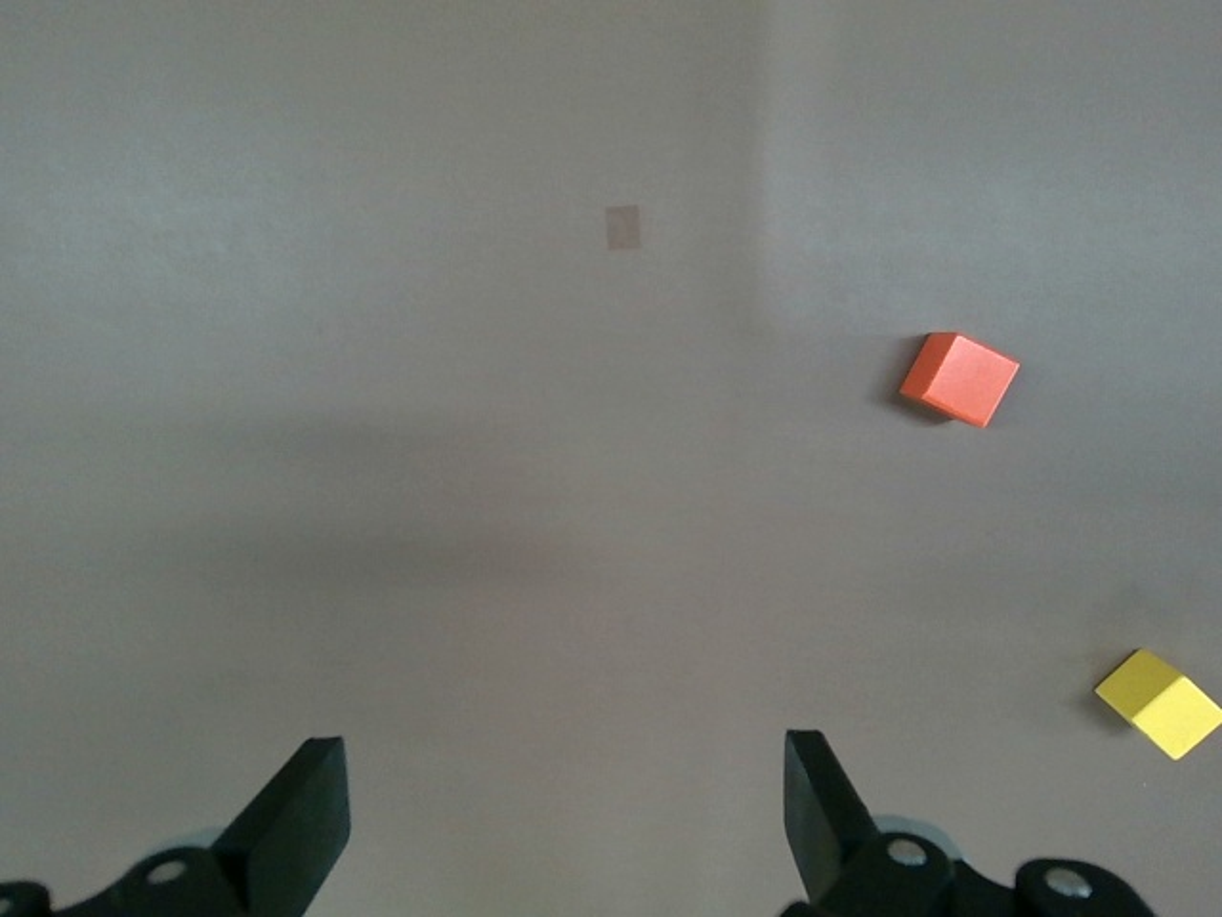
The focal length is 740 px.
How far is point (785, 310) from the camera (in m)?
0.536
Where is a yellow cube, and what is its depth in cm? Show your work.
Position in the image: (1148, 692)
Opposite edges: (1139, 728), (1183, 677)
Apparent size = sqrt((1183 - 1139)**2 + (728 - 677)**2) = 67 px
True size ~ 4.8 cm
Distance = focal length * true size / apparent size = 740 * 4.8 / 67 = 53.0 cm
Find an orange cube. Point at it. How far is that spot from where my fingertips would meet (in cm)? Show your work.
Where the fingertips would meet: at (570, 746), depth ~ 16.4 cm
Orange cube: at (961, 377), depth ~ 49.7 cm
Forward = object depth - fingertip depth = 49.7 - 16.4 = 33.3 cm
Right of the fingertips ~ 24.2 cm
Down from the fingertips ~ -12.3 cm
Total distance = sqrt(forward**2 + right**2 + down**2) = sqrt(33.3**2 + 24.2**2 + (-12.3)**2) = 43.0 cm
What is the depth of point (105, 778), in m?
0.623
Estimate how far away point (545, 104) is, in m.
0.514
